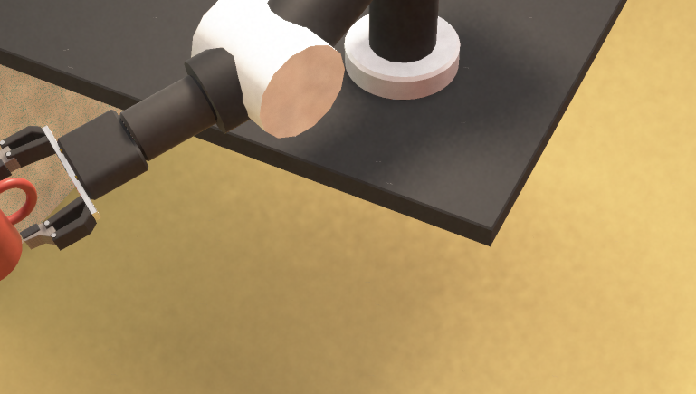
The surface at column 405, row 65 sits 1.24 metres from the camera.
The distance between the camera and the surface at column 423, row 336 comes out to 1.83 metres.
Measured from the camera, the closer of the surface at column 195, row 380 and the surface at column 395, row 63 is the surface at column 395, row 63.
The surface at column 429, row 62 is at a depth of 1.25 metres.
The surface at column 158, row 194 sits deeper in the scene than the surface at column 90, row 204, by 1.06 metres.
